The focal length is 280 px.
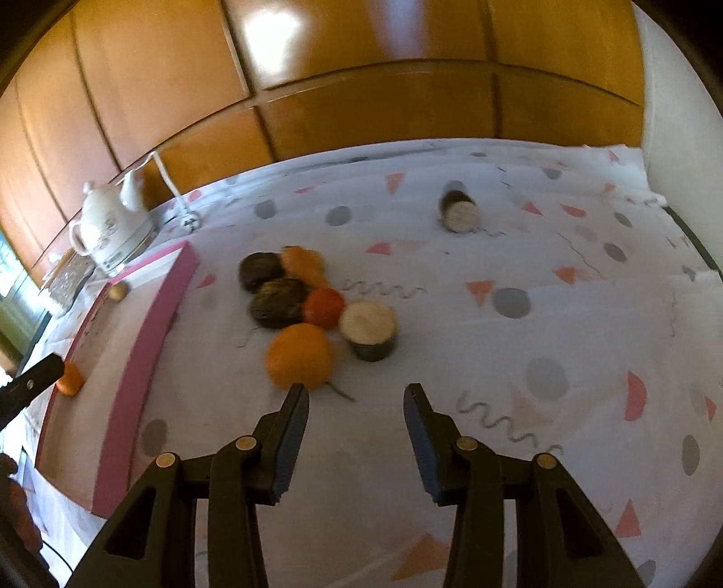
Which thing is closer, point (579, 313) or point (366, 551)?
point (366, 551)

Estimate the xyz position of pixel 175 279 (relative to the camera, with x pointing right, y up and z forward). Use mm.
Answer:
(-186, 38, 242)

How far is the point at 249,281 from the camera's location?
0.22 metres

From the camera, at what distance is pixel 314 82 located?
12.34 inches

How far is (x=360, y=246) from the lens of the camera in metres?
0.25

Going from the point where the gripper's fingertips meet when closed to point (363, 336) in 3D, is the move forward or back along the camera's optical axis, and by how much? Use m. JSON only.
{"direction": "forward", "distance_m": 0.027}

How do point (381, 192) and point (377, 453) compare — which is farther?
point (381, 192)

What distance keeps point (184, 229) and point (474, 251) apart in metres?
0.43

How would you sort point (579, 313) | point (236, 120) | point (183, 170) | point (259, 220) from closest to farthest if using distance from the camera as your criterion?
point (579, 313), point (259, 220), point (236, 120), point (183, 170)

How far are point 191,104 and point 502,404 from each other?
1.927ft

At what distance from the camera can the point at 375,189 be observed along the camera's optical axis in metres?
0.29

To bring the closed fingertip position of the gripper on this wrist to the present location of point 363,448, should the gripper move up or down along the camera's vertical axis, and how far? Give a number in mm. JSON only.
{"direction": "down", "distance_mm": 32}

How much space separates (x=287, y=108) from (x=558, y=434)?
51.3 cm

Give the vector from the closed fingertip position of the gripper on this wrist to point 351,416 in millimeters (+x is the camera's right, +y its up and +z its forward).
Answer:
(-3, -19, 17)

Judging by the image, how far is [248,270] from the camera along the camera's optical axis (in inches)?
8.93

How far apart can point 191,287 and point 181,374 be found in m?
0.11

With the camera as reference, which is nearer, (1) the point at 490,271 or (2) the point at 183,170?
(1) the point at 490,271

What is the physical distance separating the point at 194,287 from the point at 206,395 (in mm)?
139

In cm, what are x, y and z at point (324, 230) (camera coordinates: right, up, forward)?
(-3.2, 8.9, 28.0)

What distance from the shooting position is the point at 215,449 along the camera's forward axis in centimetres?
14.1

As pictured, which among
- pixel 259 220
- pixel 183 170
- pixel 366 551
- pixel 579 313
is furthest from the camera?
pixel 183 170

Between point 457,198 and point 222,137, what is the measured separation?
0.42 metres

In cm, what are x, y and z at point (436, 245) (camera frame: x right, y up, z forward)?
(7.1, 6.1, 23.2)

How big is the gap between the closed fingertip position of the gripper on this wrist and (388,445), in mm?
34

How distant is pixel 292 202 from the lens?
308 mm

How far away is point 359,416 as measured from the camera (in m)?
0.15

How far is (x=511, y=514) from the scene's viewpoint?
3.57 inches
